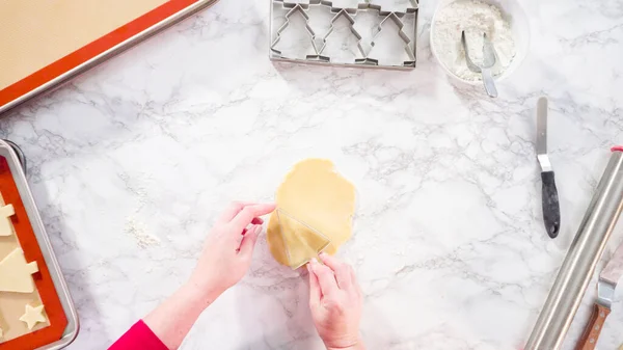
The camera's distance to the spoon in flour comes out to 1.32 m.
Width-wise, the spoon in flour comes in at 0.04 m.
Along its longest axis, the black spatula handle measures 0.11 m.
